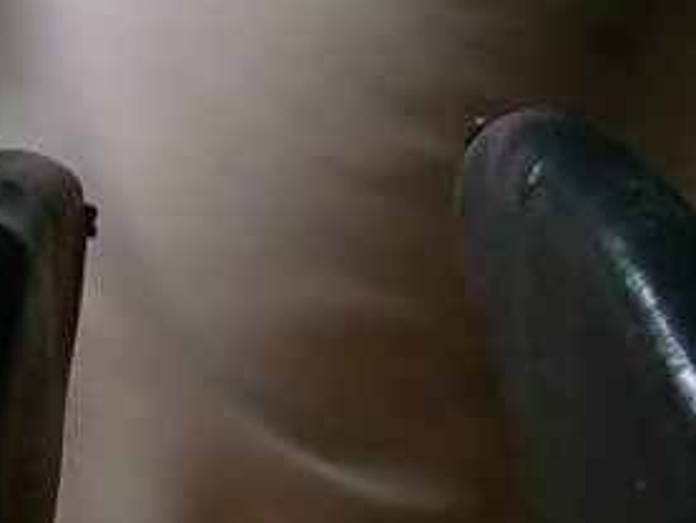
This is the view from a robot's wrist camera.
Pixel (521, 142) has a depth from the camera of 0.089m.
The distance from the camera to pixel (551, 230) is 0.076m.
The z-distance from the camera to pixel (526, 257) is 0.081m.
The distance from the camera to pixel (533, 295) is 0.079m.
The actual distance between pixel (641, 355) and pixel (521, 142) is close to 0.030m.
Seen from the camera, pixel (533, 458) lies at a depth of 0.079m.
